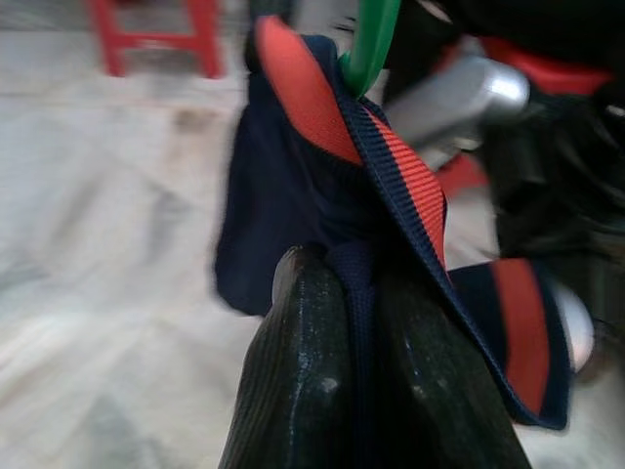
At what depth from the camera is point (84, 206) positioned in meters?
0.954

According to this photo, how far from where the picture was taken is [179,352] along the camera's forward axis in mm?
855

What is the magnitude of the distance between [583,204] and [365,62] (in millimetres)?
248

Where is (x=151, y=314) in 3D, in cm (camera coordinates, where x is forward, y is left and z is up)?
(87.8, 36.7, -17.8)

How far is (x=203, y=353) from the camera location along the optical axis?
863 millimetres

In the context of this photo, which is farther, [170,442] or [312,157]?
[170,442]

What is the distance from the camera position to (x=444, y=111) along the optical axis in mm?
358

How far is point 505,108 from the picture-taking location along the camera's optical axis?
0.331 m

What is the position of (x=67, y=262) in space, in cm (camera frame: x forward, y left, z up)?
(89.6, 56.8, -6.4)

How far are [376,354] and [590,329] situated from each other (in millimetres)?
225

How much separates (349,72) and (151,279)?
3.060 feet

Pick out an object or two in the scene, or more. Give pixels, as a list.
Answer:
- garment (293, 194)

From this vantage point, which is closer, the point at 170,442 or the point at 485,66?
the point at 485,66

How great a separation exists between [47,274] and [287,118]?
1002mm

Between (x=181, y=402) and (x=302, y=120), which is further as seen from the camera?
(x=181, y=402)

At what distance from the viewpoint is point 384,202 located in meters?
0.070

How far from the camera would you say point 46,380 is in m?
0.806

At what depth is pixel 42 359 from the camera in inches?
32.23
